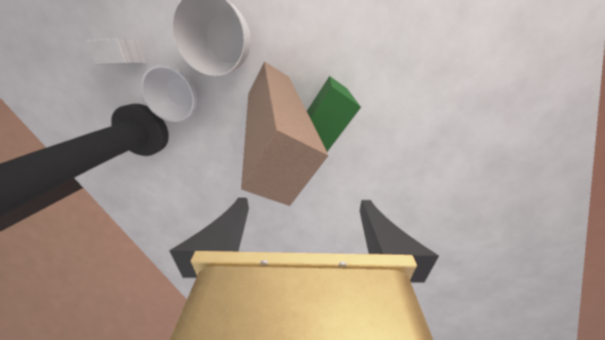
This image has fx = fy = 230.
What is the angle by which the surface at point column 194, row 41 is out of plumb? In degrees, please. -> 16 degrees.
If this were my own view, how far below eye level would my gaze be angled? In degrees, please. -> 64 degrees.
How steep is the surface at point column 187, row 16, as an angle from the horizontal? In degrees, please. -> 82 degrees.
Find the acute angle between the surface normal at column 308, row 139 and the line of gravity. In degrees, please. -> 90 degrees.
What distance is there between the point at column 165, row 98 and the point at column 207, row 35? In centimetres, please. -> 12 centimeters.
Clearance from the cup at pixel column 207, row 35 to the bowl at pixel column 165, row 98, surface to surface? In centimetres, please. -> 4 centimeters.
